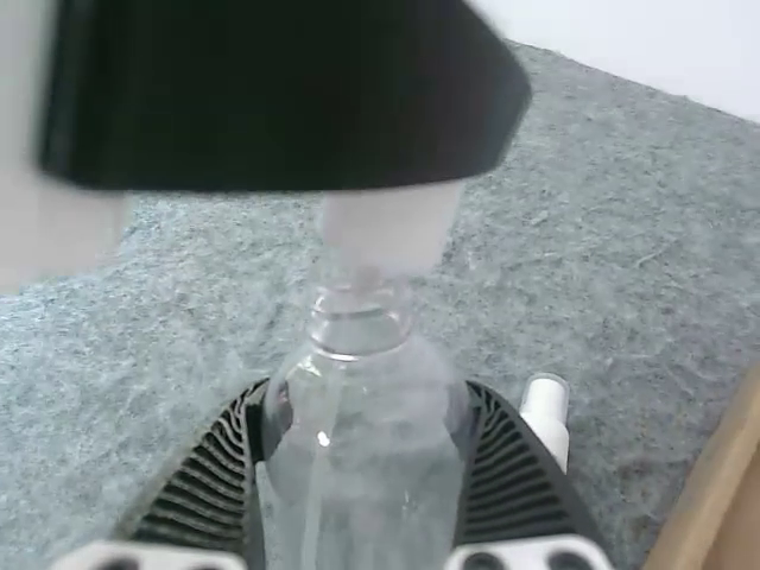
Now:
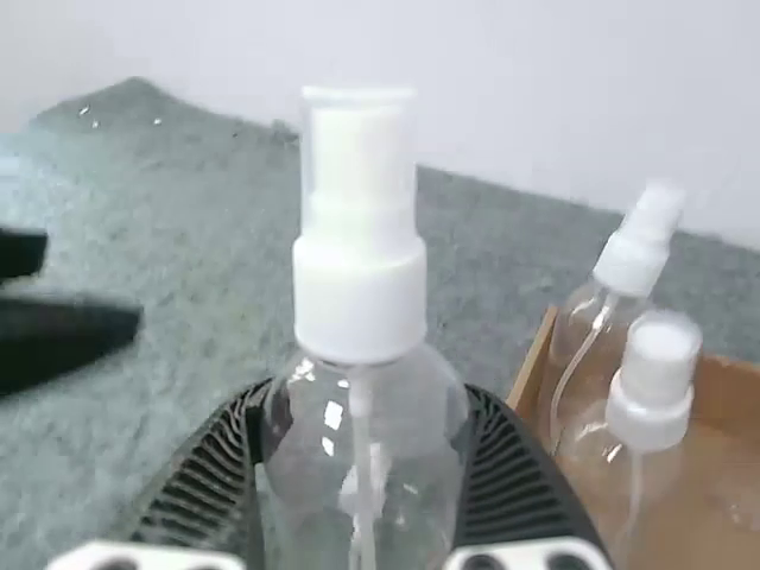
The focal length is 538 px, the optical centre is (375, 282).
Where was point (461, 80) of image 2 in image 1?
out of view
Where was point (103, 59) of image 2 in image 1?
out of view
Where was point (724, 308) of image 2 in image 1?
out of view
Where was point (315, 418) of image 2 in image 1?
moved
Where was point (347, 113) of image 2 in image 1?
moved
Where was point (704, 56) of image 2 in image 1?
out of view
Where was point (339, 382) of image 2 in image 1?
moved
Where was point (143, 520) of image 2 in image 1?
on the gripper
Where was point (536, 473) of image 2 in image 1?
on the gripper
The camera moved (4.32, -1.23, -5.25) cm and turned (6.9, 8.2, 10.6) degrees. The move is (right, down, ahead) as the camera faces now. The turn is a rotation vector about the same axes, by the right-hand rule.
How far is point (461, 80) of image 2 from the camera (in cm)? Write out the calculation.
In image 1: out of view, so can't triangulate
Depth by eye ≈ 54.3 cm
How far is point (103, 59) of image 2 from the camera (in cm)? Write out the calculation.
In image 1: out of view, so can't triangulate
Depth by eye ≈ 79.1 cm
